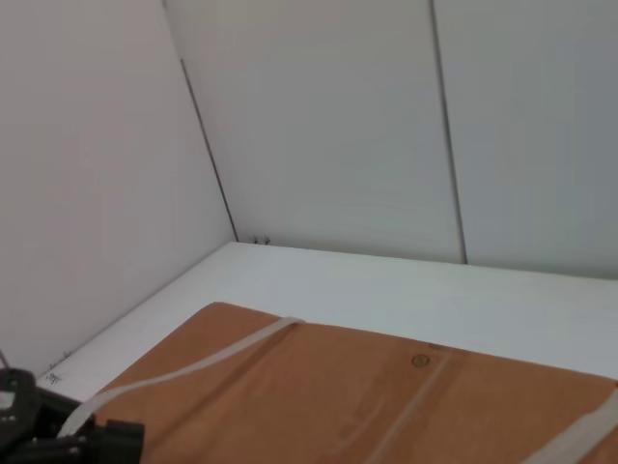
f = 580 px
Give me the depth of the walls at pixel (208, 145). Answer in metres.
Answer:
0.872
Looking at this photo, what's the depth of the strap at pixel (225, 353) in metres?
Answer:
0.646
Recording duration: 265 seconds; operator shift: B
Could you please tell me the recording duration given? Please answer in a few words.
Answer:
265 seconds
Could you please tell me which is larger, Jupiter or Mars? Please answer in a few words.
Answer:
Jupiter is larger
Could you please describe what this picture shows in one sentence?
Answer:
A flat brown surface with pale strips across it lies on a white base in front of pale walls, with a black object at the lower left edge.
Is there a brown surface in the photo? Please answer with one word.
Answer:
Yes
